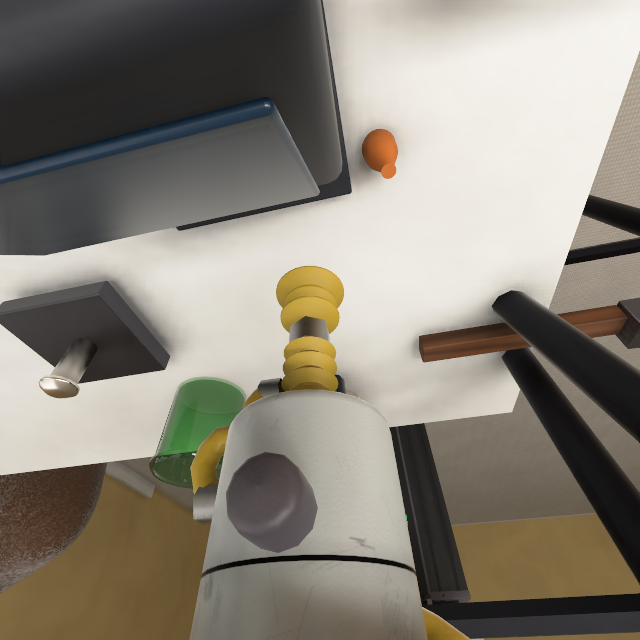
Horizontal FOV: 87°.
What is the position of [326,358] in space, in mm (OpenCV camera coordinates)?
(2, 11, 96)

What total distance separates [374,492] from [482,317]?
0.379 meters

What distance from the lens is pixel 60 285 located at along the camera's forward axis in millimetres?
347

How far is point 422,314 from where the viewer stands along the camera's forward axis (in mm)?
388

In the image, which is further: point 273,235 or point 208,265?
point 208,265

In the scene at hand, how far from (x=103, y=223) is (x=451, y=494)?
3477mm

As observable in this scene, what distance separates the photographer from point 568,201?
0.295m

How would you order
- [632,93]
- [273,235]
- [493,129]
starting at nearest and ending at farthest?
[493,129], [273,235], [632,93]

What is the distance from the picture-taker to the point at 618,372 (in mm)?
236

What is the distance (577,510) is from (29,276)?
4.594 m

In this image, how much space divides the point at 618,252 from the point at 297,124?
0.532 metres

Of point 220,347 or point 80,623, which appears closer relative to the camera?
point 220,347

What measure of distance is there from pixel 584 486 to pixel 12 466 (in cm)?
89.7

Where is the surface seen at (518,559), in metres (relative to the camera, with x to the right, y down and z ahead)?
(1.964, 2.369, 3.350)

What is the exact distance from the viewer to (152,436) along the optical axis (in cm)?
57.6

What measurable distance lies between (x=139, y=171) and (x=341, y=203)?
9.44 inches

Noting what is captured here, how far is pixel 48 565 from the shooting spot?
1.802 meters

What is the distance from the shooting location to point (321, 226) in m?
0.307

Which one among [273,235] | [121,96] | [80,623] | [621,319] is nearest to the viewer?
[121,96]

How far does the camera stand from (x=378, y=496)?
0.199 feet

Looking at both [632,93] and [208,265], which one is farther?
[632,93]

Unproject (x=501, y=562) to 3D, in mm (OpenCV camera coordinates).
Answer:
(1802, 2407, 3362)

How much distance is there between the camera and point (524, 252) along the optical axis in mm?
331
